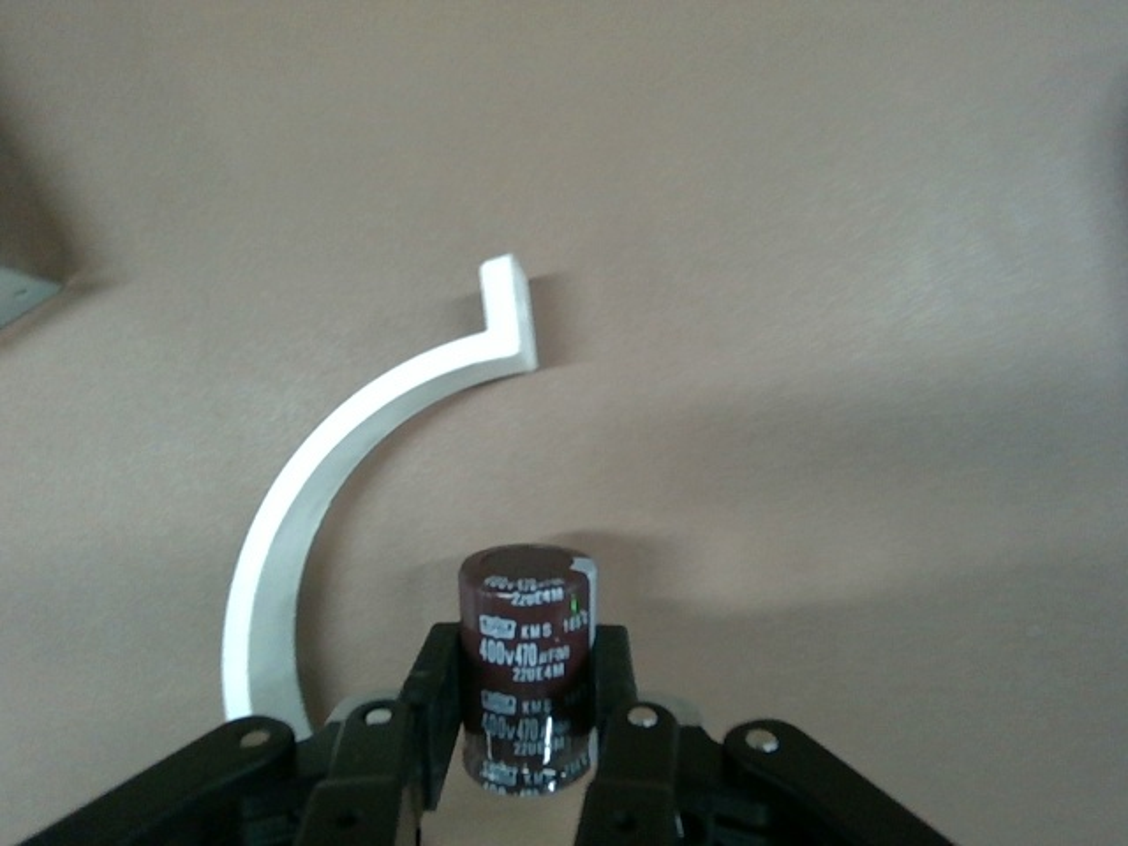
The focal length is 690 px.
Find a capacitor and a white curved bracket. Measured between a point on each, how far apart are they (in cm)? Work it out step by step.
Capacitor: pixel (526, 594), depth ≈ 13.5 cm
White curved bracket: pixel (259, 626), depth ≈ 17.1 cm
Gap in the image plane ≈ 7.1 cm
Depth gap = 17.1 − 13.5 = 3.6 cm
Distance = √(gap in the image plane² + depth gap²) = √(7.1² + 3.6²) = 8.0 cm
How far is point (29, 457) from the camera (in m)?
0.198
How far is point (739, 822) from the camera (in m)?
0.105
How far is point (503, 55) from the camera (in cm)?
18.9
